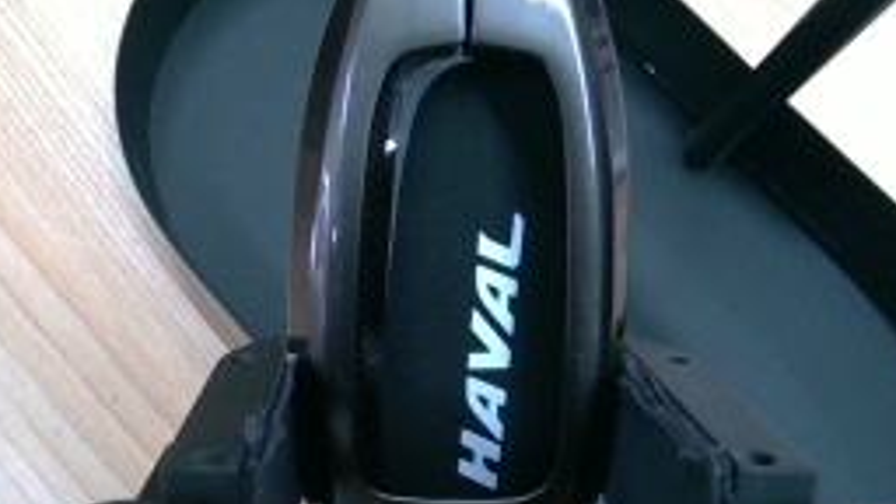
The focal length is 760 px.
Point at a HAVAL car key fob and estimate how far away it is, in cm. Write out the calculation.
Position in the image: (456, 264)
Edge pixels: (292, 280), (620, 290)
Size in pixels = √((620 - 292)² + (290 - 280)²) = 328 px
Real size ≈ 3.9 cm
Depth = focal length × real size / size in pixels = 760 × 3.9 / 328 = 9.0 cm
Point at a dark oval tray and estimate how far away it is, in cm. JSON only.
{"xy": [799, 285], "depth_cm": 23.1}
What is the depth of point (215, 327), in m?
0.227
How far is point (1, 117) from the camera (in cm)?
23.8
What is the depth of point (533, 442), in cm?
9.0
